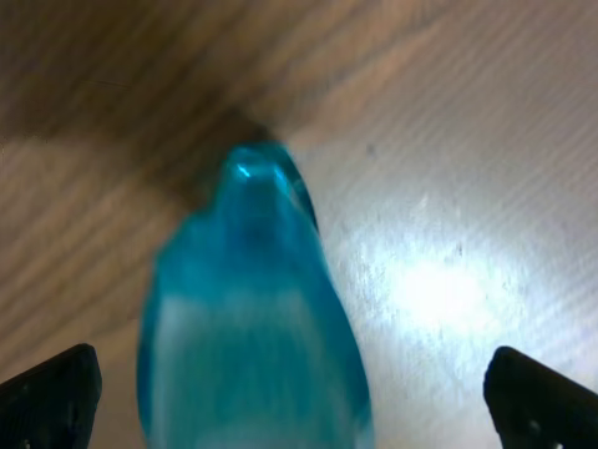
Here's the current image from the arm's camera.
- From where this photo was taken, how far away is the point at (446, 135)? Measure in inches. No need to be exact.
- 7 inches
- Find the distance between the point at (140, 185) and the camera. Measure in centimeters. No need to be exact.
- 18 centimeters
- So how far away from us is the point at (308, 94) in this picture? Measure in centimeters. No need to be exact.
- 17 centimeters
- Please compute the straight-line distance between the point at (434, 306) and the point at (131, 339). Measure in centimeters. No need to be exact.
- 15 centimeters
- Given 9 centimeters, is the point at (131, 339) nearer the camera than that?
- No
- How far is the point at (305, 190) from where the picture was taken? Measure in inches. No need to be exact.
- 7 inches
